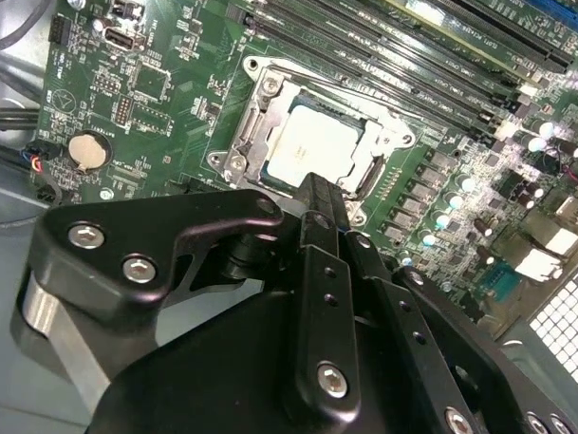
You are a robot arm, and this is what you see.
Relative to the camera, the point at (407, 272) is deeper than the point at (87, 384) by 2.1 inches.
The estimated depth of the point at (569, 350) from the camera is 8.0 inches.
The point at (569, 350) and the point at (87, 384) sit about 9.3 inches from each other.
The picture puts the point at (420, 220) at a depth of 9.4 inches.
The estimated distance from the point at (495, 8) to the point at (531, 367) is 7.8 inches.
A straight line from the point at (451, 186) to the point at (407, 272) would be 5.1 inches long.
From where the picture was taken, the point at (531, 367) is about 8.4 inches away.
